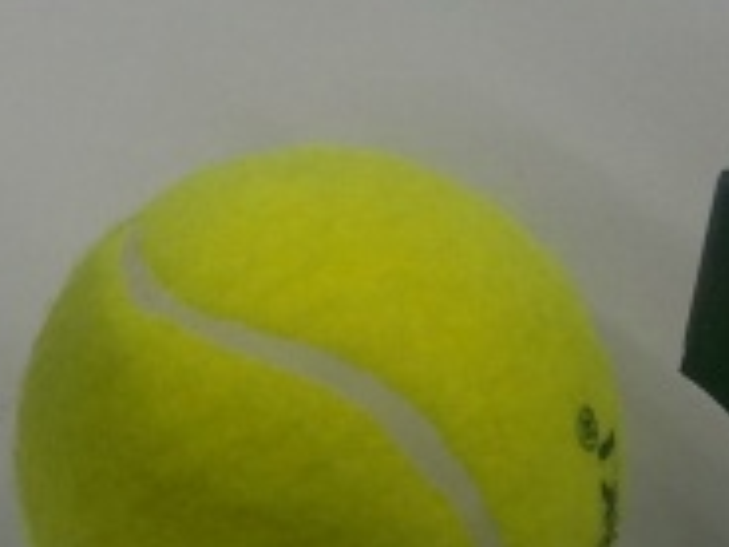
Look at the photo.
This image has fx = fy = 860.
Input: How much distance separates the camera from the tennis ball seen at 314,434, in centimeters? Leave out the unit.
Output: 7.0
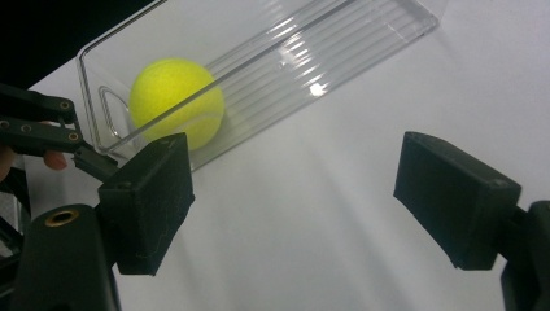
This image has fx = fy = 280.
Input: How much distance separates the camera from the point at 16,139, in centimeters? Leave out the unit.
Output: 16.5
